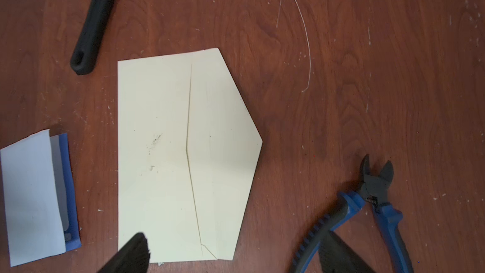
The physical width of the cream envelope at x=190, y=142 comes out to 16.3 cm.
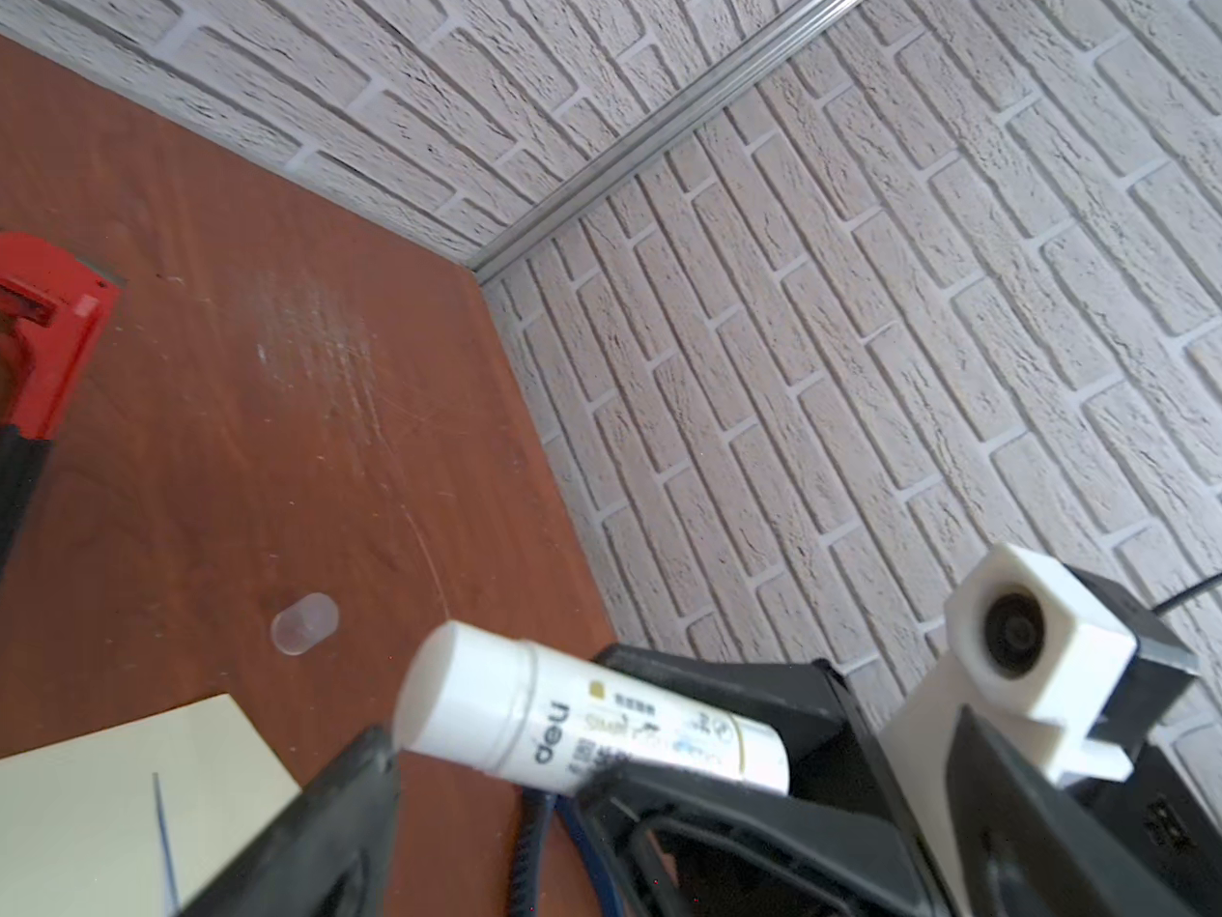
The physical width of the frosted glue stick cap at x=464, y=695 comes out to 2.5 cm.
